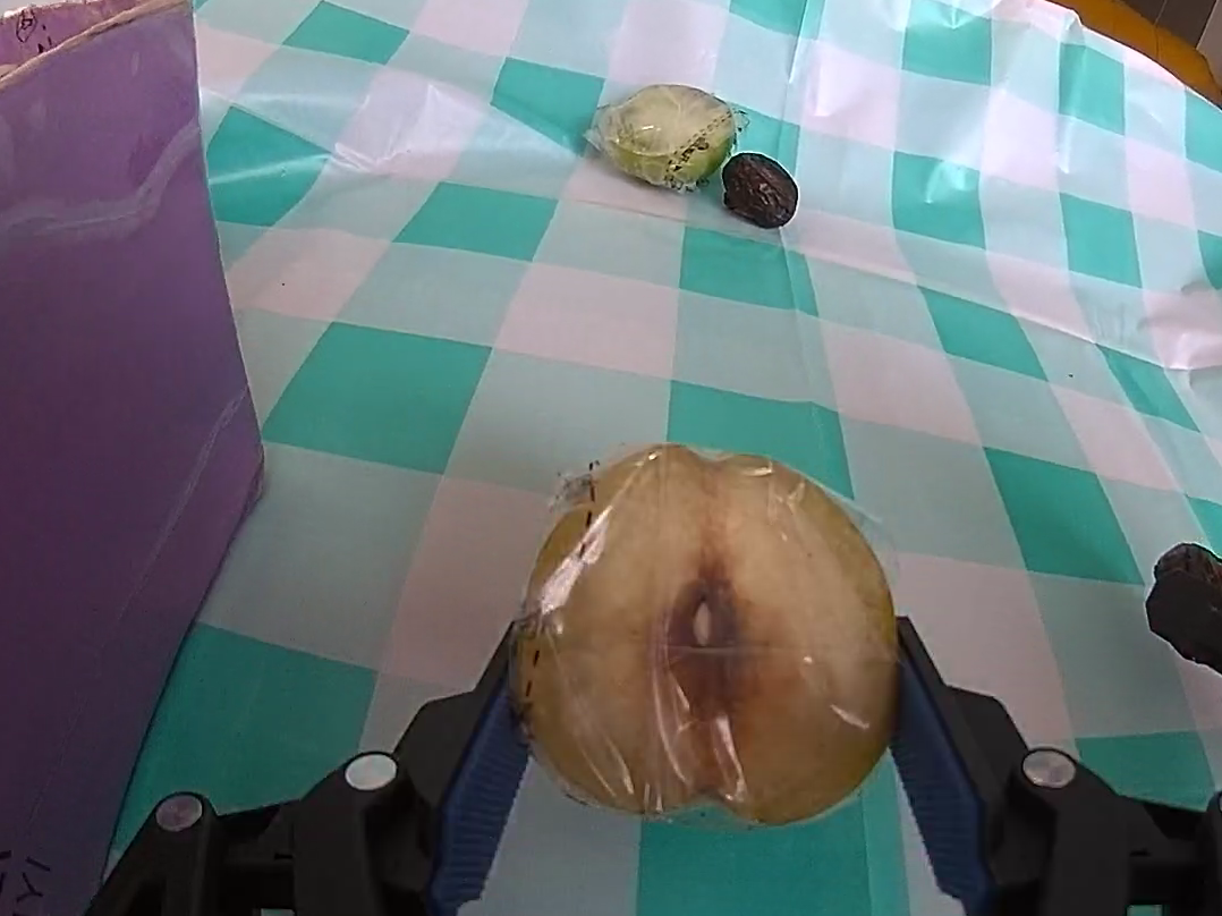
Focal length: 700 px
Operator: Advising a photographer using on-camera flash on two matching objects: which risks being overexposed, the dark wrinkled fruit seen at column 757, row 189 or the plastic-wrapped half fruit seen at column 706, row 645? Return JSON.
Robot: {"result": "the plastic-wrapped half fruit"}
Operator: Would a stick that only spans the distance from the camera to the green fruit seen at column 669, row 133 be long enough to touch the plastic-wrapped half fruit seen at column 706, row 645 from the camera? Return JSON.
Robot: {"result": "yes"}
